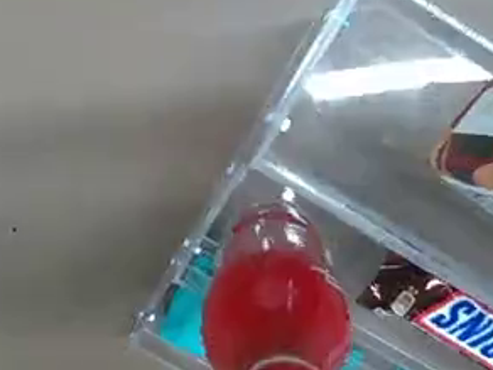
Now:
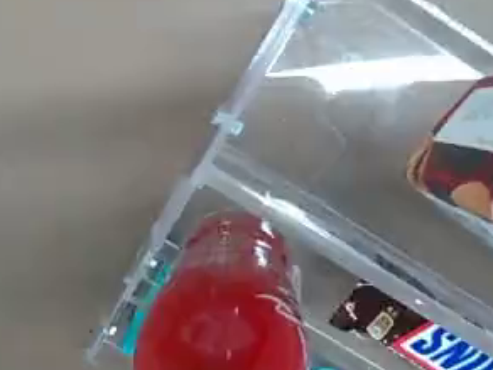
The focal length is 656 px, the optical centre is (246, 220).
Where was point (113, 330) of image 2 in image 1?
[152, 317]
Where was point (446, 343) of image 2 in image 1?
[463, 317]
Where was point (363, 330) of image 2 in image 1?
[388, 307]
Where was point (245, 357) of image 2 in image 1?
[304, 315]
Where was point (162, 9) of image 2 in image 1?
[193, 21]
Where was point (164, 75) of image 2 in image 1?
[195, 81]
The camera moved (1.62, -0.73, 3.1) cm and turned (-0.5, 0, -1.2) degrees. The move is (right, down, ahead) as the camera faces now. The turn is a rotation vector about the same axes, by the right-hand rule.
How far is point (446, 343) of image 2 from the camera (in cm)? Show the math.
In image 1: (463, 317)
Lens distortion: small
Without the rotation = (463, 317) rotated by (0.5, 0, 1.2) degrees = (461, 316)
Shift in y = 316 - 343 = -27 px
Pixels from centre = 316 - 220 = 96 px
Depth = (focal length * move down - pixels from centre * move ahead) / shift = (656 * (-0.73) - 96 * 3.1) / (-27) = (-478.88 - 297.6) / (-27) = -776.48 / (-27) = 28.8 cm
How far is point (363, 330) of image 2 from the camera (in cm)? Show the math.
In image 1: (388, 307)
Lens distortion: small
Without the rotation = (388, 307) rotated by (0.5, 0, 1.2) degrees = (386, 304)
Shift in y = 304 - 330 = -26 px
Pixels from centre = 304 - 220 = 84 px
Depth = (focal length * move down - pixels from centre * move ahead) / shift = (656 * (-0.73) - 84 * 3.1) / (-26) = (-478.88 - 260.4) / (-26) = -739.28 / (-26) = 28.4 cm
